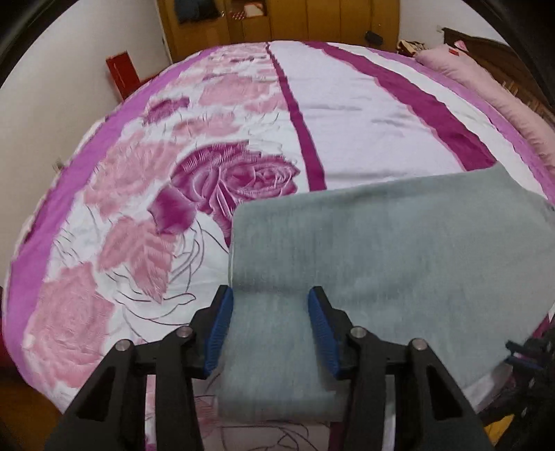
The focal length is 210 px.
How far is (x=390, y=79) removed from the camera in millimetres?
357

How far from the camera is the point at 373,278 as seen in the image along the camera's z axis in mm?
123

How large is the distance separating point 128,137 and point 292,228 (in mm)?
297

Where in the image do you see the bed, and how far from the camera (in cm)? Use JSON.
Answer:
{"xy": [364, 115], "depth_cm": 22.9}

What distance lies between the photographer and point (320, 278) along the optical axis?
124 millimetres

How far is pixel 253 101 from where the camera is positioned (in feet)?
0.86

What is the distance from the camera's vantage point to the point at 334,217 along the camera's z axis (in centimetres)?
13.8

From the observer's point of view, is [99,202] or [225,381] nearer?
[225,381]

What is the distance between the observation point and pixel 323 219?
0.449 feet

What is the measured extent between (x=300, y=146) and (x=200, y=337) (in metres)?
0.18

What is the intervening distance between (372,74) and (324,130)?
38.9 cm

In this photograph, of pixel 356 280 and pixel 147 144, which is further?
pixel 147 144

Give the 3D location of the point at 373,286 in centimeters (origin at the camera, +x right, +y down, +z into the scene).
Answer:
(6.7, 3.1, 12.1)

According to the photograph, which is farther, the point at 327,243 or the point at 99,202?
the point at 99,202

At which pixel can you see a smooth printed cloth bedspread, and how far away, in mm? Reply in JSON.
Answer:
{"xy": [139, 180], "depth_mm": 181}

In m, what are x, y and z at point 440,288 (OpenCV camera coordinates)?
(0.125, 0.037, 0.114)

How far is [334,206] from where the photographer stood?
0.463 ft

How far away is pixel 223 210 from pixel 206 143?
10.4 cm

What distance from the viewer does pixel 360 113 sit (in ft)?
0.76
